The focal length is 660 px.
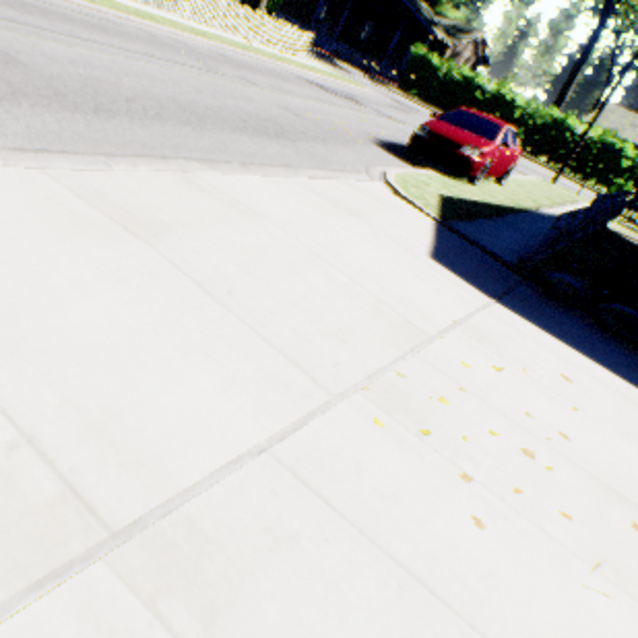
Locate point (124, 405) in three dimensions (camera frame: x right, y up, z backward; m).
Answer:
(-1.01, -0.45, -3.33)

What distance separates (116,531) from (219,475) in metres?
0.70

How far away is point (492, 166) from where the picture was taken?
683 inches

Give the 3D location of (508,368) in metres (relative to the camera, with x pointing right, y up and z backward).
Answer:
(1.76, -0.45, -6.67)

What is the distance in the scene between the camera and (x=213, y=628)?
2536 mm

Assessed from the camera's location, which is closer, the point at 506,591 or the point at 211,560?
the point at 211,560

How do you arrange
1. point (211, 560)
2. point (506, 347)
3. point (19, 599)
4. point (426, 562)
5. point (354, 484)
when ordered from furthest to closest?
point (506, 347), point (354, 484), point (426, 562), point (211, 560), point (19, 599)

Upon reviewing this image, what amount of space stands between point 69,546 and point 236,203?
496cm

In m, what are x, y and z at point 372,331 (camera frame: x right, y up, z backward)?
(0.42, -0.10, -5.82)

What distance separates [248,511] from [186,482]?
324 millimetres

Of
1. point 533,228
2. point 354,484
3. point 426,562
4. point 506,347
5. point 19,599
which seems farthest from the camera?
point 533,228

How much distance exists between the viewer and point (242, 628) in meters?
2.61

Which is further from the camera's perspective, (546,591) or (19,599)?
(546,591)

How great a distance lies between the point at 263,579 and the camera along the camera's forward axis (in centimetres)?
287

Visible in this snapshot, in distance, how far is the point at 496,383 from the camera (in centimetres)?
618

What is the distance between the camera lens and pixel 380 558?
133 inches

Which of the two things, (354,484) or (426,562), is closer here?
(426,562)

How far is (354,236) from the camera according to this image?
799 centimetres

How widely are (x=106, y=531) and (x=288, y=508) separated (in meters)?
0.98

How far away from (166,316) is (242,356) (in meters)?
0.57

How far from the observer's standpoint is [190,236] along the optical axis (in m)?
5.56

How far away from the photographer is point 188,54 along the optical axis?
52.9ft

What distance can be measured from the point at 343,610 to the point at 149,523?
916 mm
